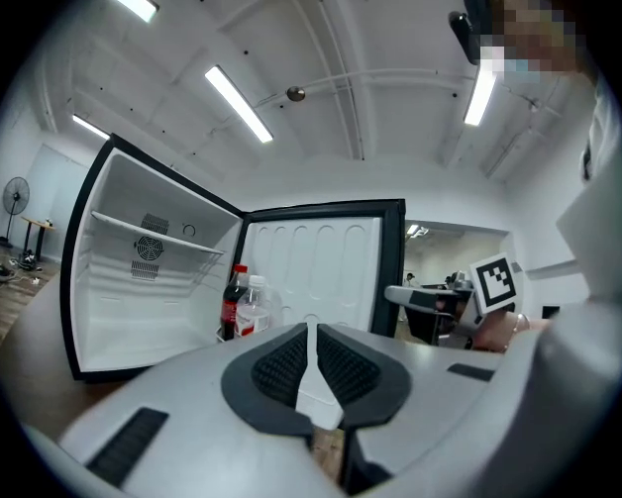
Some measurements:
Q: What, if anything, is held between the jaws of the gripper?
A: The gripper does not appear to be holding anything.
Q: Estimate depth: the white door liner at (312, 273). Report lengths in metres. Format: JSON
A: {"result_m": 0.30}
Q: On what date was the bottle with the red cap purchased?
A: The photo cannot show that.
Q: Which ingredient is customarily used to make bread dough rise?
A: Yeast.
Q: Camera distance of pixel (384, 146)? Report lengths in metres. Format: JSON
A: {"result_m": 2.27}
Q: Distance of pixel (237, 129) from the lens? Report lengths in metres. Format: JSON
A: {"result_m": 2.48}
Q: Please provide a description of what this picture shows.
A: A wide-angle view past a gripper's dark jaws shows an open, mostly empty refrigerator with bottles near its door, in a white room with ceiling lights.
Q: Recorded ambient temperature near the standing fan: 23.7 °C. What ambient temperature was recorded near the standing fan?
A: The recorded ambient temperature near the standing fan is 23.7 °C.
